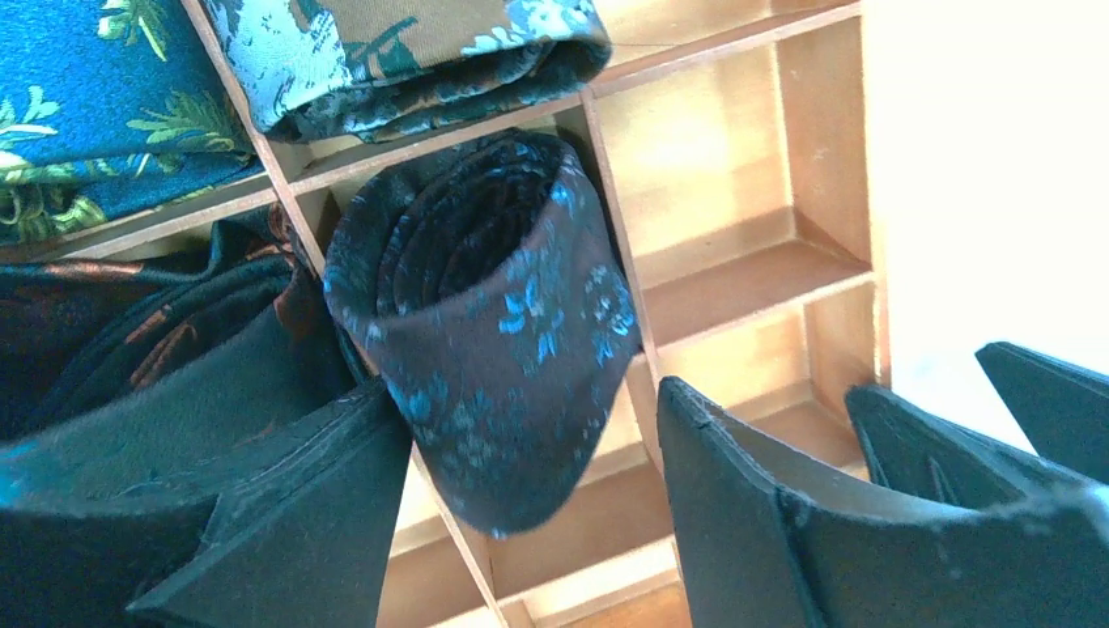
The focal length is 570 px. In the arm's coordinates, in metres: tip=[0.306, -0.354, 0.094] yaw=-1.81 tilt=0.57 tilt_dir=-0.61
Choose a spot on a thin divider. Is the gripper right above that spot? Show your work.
Thin divider: at (283, 186)
Spot straight below the gripper: (531, 385)
Gap right in the image ≈ -0.061 m
Gap up in the image ≈ 0.050 m
Image right, in the arm's axes = (cos(yaw), sin(yaw)) = (cos(-1.81), sin(-1.81)) = (-0.237, -0.972)
Image up, in the arm's axes = (-sin(yaw), cos(yaw)) = (0.972, -0.237)
Move = gap right × image right + gap up × image up = -0.061 × (-0.237, -0.972) + 0.050 × (0.972, -0.237) = (0.063, 0.047) m
Target = tip + move = (0.306, -0.354) + (0.063, 0.047) = (0.369, -0.307) m
Length of the move = √(0.063² + 0.047²) = 0.079 m
Lined up (within 0.02 m)? 0.079 ≥ 0.02, so no
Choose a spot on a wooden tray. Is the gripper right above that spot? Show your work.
Wooden tray: at (714, 124)
Spot straight below the gripper: (531, 385)
Gap right in the image ≈ 0.081 m
Gap up in the image ≈ 0.064 m
Image right, in the arm's axes = (cos(yaw), sin(yaw)) = (cos(-1.81), sin(-1.81)) = (-0.237, -0.972)
Image up, in the arm's axes = (-sin(yaw), cos(yaw)) = (0.972, -0.237)
Move = gap right × image right + gap up × image up = 0.081 × (-0.237, -0.972) + 0.064 × (0.972, -0.237) = (0.043, -0.094) m
Target = tip + move = (0.306, -0.354) + (0.043, -0.094) = (0.349, -0.448) m
Length of the move = √(0.043² + (-0.094)²) = 0.103 m
Lined up (within 0.02 m)? 0.103 ≥ 0.02, so no
